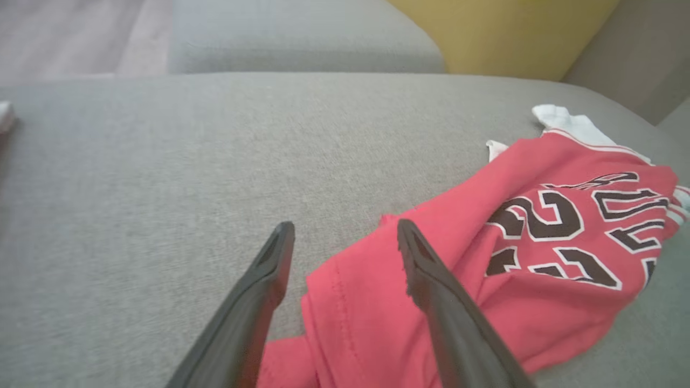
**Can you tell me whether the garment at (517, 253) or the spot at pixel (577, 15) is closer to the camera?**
the garment at (517, 253)

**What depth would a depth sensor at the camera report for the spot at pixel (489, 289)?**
146 mm

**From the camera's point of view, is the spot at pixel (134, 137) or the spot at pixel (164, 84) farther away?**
the spot at pixel (164, 84)

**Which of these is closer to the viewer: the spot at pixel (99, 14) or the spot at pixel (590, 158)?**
the spot at pixel (590, 158)

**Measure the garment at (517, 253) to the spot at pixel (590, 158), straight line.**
156 mm

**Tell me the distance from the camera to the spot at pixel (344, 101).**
282 mm

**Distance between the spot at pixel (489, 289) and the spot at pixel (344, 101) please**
225 mm

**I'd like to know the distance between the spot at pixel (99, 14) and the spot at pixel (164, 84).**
1543 mm

